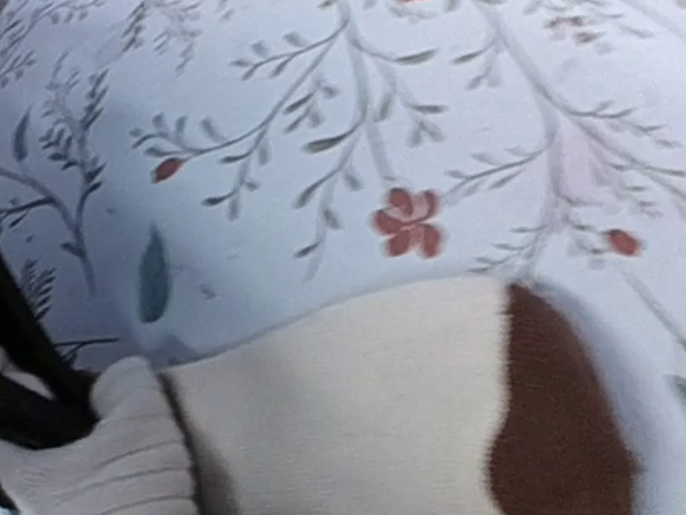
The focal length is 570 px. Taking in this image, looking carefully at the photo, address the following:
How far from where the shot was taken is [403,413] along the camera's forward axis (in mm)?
103

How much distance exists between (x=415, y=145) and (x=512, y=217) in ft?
0.10

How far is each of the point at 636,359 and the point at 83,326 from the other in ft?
0.48

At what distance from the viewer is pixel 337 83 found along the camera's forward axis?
0.15 m

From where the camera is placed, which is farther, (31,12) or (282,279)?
(31,12)

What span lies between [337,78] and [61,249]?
10.4 centimetres

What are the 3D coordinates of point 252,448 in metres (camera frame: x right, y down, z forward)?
(-0.019, 0.040, 0.115)

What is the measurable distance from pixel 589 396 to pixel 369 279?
58 mm

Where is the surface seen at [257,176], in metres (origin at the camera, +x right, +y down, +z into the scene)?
(-0.022, -0.021, 0.150)

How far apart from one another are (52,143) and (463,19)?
0.15 metres

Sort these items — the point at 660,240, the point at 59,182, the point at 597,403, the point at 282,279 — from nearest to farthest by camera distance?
the point at 597,403
the point at 660,240
the point at 282,279
the point at 59,182

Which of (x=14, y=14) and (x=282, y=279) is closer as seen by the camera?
(x=282, y=279)

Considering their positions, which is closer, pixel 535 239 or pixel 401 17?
pixel 535 239

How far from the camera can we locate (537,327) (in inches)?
3.70

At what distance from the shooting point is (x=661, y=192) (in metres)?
0.11

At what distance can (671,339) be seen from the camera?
0.10 m

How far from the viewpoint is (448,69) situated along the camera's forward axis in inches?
5.46

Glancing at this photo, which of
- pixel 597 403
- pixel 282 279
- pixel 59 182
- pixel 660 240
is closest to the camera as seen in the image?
pixel 597 403

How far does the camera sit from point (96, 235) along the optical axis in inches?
6.59

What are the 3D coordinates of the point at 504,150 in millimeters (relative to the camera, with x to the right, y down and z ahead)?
(37, -25, 127)

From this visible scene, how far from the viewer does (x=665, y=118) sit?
11.4 centimetres

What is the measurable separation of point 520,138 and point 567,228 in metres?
0.02

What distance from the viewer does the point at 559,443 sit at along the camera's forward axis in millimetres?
85
